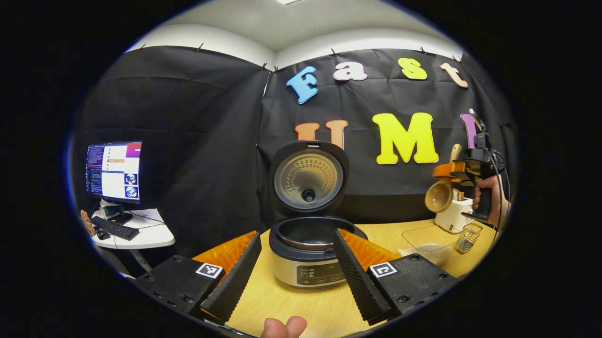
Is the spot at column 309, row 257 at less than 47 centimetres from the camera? Yes
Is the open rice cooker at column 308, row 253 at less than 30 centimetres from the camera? Yes
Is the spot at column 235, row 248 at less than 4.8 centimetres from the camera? No
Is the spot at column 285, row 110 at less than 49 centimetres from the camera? No
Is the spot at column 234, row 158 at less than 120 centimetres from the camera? Yes
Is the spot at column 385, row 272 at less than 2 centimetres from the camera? No
